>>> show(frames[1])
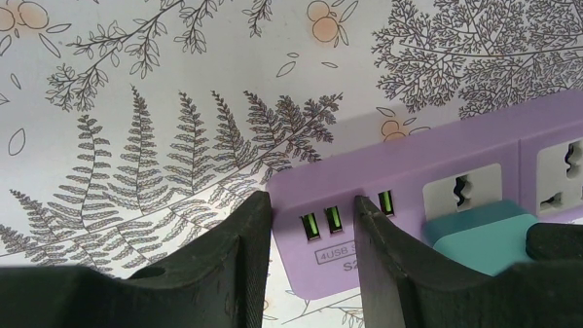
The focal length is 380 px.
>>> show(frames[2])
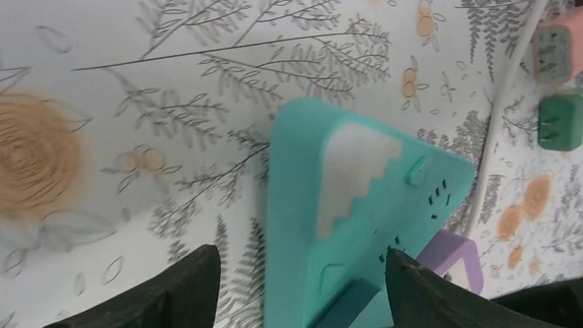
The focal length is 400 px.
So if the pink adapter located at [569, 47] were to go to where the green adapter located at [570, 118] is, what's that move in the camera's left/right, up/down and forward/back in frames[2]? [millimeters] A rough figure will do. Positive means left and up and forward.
[-19, -43, +26]
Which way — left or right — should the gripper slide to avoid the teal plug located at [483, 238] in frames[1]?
left
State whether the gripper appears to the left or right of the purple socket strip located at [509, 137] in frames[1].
left
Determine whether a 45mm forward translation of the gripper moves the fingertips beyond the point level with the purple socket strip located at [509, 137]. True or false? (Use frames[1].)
true
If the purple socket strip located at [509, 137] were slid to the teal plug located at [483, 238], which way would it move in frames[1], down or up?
down
